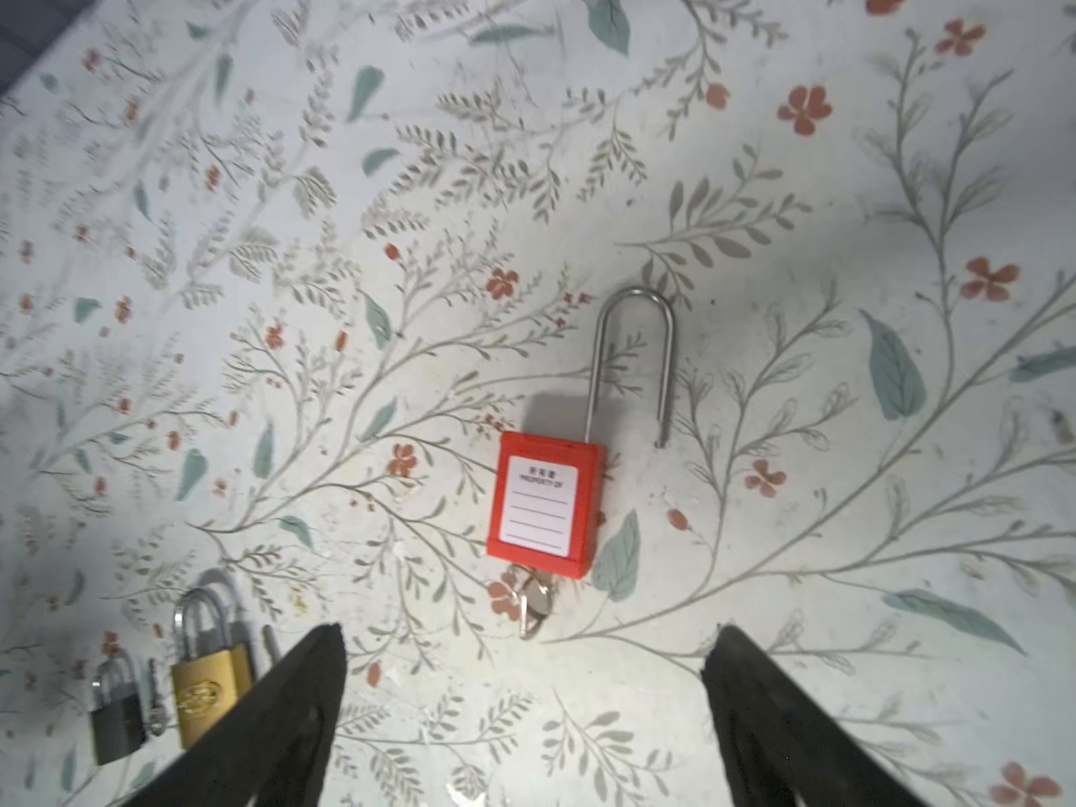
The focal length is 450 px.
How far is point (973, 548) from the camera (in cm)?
13.7
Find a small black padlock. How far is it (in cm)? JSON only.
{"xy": [117, 715], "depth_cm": 26.1}
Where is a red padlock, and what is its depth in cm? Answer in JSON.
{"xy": [547, 472], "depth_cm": 16.6}
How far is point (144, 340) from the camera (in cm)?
29.3
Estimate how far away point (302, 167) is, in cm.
25.2
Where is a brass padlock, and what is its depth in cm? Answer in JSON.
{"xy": [211, 679], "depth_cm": 22.8}
